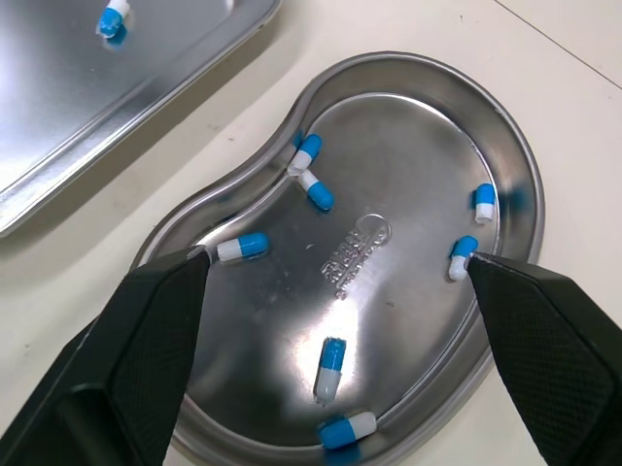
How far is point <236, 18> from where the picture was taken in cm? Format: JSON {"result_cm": 16.3}
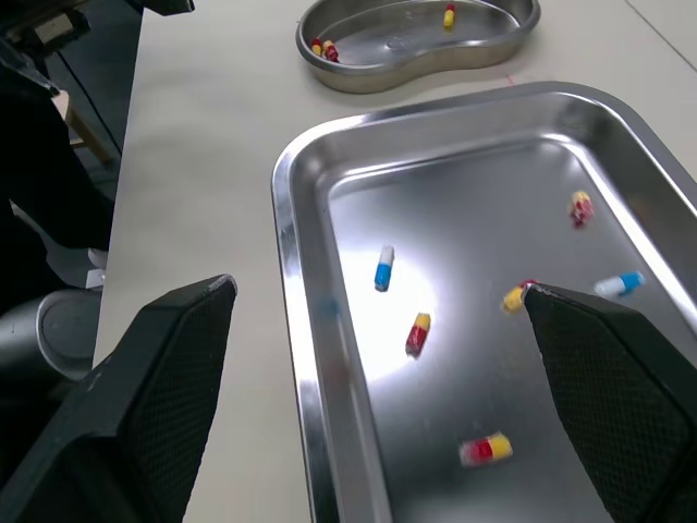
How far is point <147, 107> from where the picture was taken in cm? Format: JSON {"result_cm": 32.7}
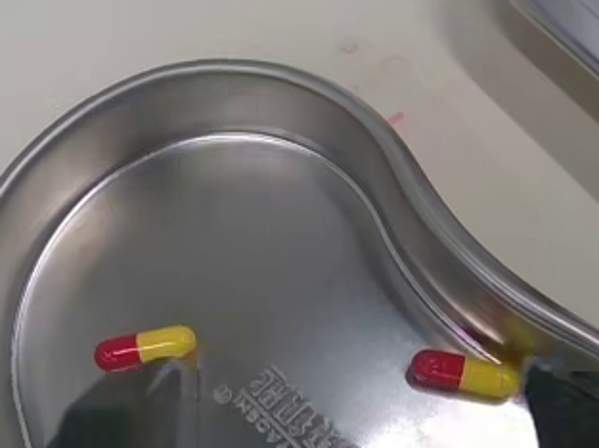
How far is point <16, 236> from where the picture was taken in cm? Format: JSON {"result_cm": 18.9}
